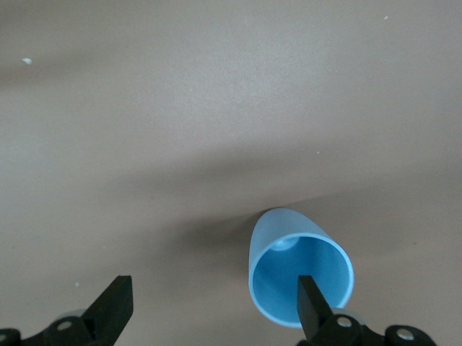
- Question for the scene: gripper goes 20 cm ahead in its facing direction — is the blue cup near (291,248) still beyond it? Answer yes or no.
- no
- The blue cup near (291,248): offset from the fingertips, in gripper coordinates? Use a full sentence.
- The hand-frame displacement from the fingertips to the blue cup near (291,248) is 7.5 cm to the right, 3.2 cm down and 14.8 cm forward.
